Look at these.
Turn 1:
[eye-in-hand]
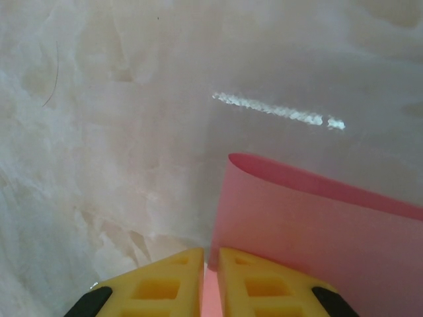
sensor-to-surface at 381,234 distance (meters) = 0.065
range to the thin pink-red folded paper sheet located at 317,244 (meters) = 0.074
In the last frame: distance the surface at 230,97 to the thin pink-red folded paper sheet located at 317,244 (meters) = 0.050
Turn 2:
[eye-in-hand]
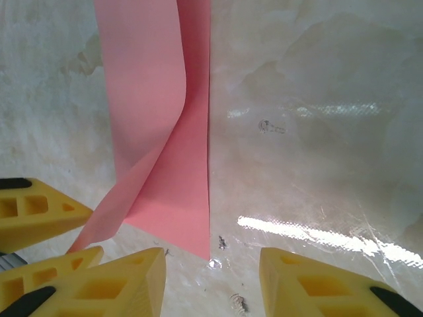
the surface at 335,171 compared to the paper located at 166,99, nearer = surface at 335,171
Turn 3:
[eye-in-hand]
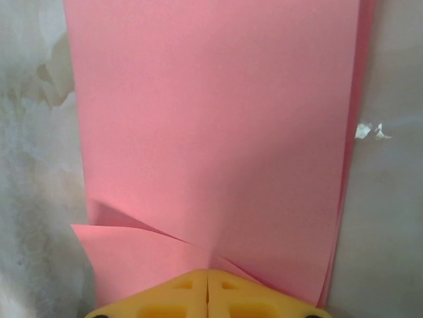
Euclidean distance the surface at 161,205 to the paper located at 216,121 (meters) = 0.036
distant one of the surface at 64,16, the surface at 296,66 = surface at 64,16
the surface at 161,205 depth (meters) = 0.100
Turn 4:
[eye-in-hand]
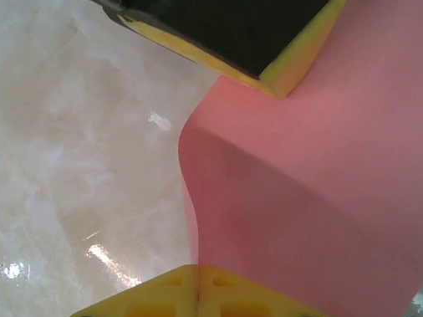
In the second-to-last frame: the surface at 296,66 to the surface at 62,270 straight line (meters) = 0.145
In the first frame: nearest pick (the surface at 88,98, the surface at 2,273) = surface at 88,98
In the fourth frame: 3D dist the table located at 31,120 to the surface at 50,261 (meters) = 0.070
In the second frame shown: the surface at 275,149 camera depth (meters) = 0.130
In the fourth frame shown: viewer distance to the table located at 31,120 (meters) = 0.162
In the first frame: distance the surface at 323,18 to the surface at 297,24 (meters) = 0.006
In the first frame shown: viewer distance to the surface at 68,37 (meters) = 0.113
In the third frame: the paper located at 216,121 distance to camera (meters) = 0.084
